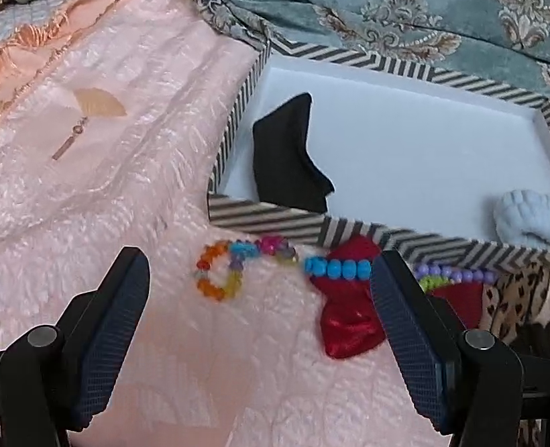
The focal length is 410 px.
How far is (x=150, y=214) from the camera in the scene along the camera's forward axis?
0.905 ft

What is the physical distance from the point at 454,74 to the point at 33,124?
43.7cm

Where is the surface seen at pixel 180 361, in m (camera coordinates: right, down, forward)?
(-0.055, 0.083, 0.232)

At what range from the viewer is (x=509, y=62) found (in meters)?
0.457

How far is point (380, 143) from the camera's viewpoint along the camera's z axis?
0.362m

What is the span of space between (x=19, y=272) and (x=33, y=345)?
7.83 inches

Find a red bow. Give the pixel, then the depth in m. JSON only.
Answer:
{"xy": [347, 299], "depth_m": 0.250}

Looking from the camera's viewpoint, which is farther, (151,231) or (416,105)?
(416,105)

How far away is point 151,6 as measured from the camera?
18.76 inches

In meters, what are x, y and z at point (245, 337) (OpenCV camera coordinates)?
(-0.017, 0.069, 0.245)

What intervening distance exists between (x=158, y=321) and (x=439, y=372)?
20.3cm

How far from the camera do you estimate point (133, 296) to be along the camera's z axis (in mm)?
100

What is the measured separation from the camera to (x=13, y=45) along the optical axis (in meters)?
0.391

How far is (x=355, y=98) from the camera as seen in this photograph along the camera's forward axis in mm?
401

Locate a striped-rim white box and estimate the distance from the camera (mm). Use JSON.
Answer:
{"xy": [424, 239], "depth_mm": 259}

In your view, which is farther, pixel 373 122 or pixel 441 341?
pixel 373 122

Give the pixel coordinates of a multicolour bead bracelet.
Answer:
(223, 272)

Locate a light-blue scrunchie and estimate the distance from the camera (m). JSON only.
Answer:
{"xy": [538, 219], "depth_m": 0.269}

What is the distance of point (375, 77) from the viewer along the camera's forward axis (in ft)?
1.354

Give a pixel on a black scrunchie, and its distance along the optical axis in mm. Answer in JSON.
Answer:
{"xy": [288, 155], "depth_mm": 292}

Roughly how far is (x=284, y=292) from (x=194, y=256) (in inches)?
2.54

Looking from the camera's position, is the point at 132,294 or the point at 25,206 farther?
the point at 25,206
